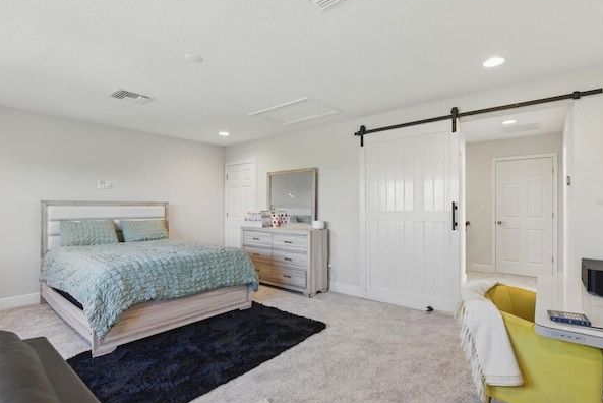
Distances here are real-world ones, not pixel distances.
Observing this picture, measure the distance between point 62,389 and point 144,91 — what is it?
9.60 ft

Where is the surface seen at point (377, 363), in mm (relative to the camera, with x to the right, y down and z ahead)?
(572, 1215, 2341)

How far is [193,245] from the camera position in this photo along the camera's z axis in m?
3.70

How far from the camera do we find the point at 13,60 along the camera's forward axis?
2.52 metres

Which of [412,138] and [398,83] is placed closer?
[398,83]

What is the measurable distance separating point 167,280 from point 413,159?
289cm

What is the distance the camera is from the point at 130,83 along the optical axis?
9.83ft

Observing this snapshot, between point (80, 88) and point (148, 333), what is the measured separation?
242 cm

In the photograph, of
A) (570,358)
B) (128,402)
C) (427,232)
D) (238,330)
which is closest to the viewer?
(570,358)

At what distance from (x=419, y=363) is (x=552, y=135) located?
14.5 feet

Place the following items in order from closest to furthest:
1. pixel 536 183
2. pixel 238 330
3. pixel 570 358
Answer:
pixel 570 358
pixel 238 330
pixel 536 183

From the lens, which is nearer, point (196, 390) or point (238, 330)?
point (196, 390)

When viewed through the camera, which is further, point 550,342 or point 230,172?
point 230,172

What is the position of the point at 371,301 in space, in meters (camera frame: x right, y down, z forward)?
(0.87, 1.24, 3.87)

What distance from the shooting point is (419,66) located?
2609 mm

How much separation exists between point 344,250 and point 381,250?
581 millimetres

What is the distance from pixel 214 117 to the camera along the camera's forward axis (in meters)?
4.10

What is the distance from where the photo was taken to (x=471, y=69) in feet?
8.69

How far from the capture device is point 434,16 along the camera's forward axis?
6.28 feet

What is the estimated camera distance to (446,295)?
3.37m

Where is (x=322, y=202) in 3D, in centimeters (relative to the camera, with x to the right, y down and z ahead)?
(31, 1, 452)

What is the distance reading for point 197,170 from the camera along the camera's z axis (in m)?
5.61

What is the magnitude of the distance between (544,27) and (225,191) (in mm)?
5081
